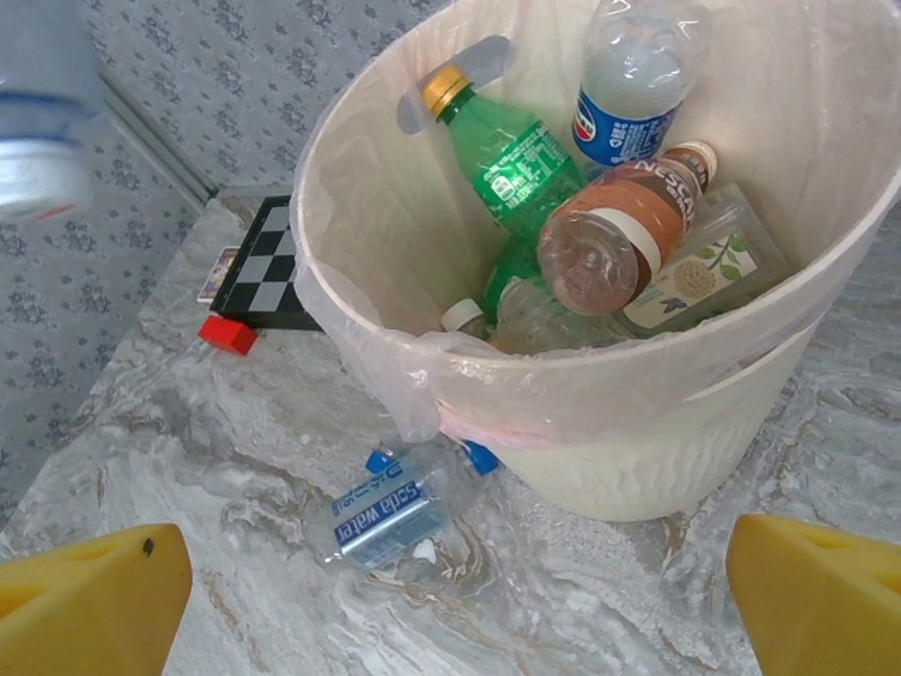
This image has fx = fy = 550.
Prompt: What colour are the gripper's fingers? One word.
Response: Yellow

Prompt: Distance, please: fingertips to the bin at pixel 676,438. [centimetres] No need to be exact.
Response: 19

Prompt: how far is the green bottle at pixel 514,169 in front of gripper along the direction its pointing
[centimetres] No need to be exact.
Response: 27

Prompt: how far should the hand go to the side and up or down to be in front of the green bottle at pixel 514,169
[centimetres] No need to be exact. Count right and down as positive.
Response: 4, -2

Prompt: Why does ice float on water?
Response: Ice is less dense than liquid water because its molecules spread out into an open crystal structure as it freezes.

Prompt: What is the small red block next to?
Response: A black and grey checkered board

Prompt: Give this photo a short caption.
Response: Plastic bottles in a lined bin

